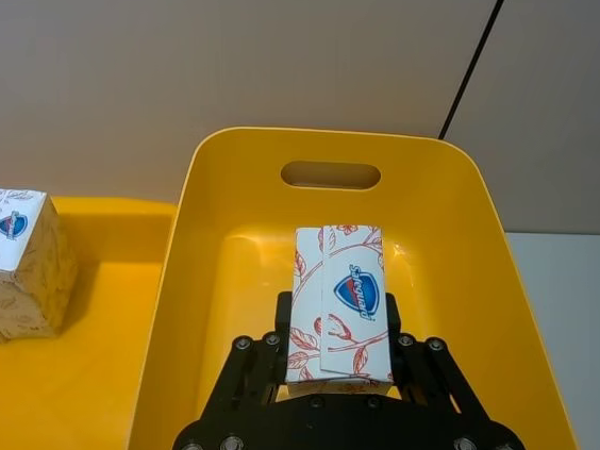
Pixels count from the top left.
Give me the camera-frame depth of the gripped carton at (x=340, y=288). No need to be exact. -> 0.15 m
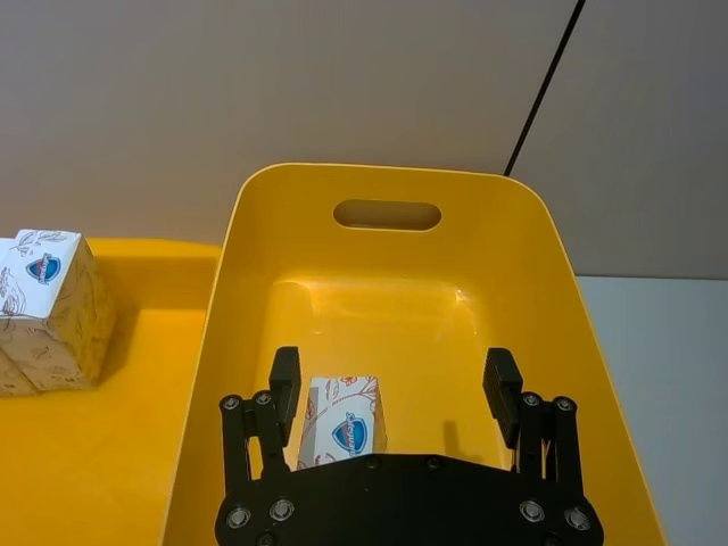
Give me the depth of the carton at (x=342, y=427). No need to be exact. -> 0.21 m
